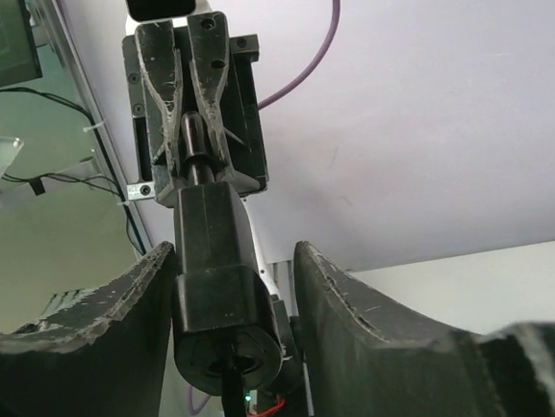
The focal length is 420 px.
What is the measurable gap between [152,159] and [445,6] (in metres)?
0.637

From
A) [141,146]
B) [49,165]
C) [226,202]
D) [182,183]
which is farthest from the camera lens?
[49,165]

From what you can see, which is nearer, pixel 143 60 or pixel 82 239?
pixel 143 60

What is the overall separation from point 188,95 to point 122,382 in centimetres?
14.5

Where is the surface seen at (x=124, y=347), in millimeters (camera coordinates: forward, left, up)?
(80, 31, -28)

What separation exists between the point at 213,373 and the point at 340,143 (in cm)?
68.4

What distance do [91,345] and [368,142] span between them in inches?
29.35

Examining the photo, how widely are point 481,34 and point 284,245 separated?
50.5 centimetres

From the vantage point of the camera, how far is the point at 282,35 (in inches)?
26.71

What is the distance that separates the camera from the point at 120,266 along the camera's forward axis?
1069mm

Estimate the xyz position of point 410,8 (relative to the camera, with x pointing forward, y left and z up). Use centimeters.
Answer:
(67.0, -20.8, 31.7)

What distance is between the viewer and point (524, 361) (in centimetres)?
3.6

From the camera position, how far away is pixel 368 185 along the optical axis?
808 millimetres

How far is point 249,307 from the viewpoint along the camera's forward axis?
106 mm

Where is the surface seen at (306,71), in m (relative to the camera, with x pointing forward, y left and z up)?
(0.693, -0.046, 0.227)

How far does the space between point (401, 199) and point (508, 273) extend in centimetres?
21.4

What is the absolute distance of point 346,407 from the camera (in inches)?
3.08

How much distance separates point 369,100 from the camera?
73.5 centimetres

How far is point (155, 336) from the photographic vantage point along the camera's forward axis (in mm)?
110

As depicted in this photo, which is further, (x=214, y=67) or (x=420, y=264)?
(x=420, y=264)

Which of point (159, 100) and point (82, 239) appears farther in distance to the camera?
point (82, 239)

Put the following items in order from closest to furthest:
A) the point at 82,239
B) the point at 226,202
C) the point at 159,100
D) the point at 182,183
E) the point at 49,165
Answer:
the point at 226,202, the point at 182,183, the point at 159,100, the point at 49,165, the point at 82,239

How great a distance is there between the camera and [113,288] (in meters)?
0.097
